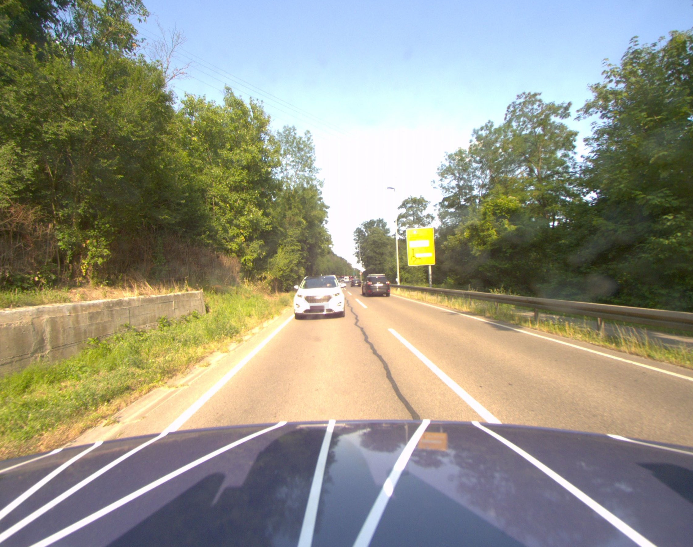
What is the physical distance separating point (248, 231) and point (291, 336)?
1250 cm

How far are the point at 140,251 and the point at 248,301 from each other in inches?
258

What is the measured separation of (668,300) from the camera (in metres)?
8.10

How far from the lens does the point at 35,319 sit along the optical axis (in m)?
4.17

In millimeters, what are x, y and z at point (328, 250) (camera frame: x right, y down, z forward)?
(-2615, -3095, 38330)

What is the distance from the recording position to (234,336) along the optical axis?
7665mm

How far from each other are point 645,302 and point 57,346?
14.7 metres

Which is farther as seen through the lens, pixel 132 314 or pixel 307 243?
pixel 307 243

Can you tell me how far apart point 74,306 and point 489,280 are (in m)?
20.5

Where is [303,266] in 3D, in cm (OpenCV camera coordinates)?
(-505, -79, 3186)

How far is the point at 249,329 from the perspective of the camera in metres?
9.01

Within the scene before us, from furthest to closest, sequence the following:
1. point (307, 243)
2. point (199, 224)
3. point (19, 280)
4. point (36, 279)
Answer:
1. point (307, 243)
2. point (199, 224)
3. point (36, 279)
4. point (19, 280)

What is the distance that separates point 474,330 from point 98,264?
36.3ft

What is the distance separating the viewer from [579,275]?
12190mm

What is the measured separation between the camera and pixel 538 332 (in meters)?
7.76

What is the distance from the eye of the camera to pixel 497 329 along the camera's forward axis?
8425mm

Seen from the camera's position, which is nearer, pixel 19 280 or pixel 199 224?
pixel 19 280

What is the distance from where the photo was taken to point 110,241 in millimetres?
7320

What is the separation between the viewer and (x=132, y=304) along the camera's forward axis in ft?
20.6

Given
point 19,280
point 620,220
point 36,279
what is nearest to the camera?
point 19,280

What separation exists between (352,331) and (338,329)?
0.67m

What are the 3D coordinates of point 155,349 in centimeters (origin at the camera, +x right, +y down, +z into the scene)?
(-416, 165, 579)

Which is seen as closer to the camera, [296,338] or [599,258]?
[296,338]
